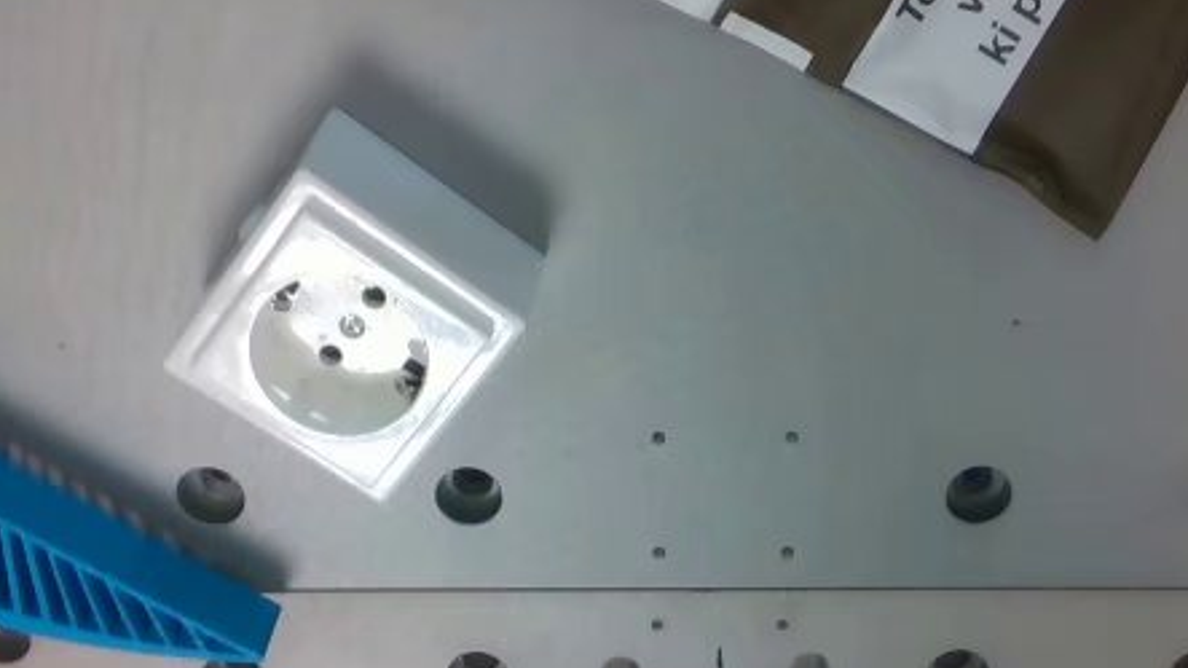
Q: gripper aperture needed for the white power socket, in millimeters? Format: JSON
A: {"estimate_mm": 58}
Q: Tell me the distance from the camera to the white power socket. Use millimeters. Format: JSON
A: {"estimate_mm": 386}
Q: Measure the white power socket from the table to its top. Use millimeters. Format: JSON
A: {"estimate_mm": 49}
